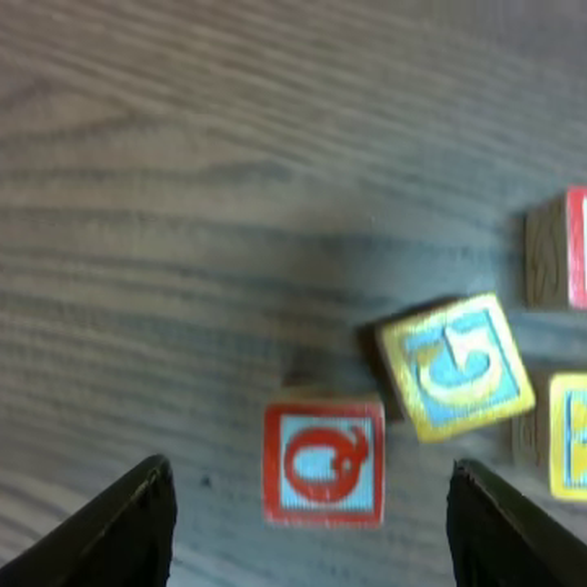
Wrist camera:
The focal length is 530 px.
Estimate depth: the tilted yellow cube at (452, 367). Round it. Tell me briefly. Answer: The z-distance from the camera to the tilted yellow cube at (452, 367) is 0.13 m.
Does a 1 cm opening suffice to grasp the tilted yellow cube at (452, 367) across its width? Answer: No
